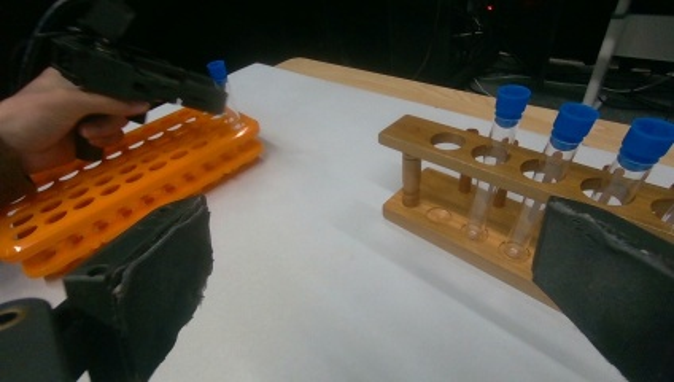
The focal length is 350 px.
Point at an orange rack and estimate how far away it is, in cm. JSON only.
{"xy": [182, 153], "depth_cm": 34.8}
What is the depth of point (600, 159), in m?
0.320
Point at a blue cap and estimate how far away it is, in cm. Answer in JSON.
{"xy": [649, 137], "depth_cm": 14.1}
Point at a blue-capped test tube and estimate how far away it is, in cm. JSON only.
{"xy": [576, 115], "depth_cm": 16.1}
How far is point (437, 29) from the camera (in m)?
1.461
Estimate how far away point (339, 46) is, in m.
1.605
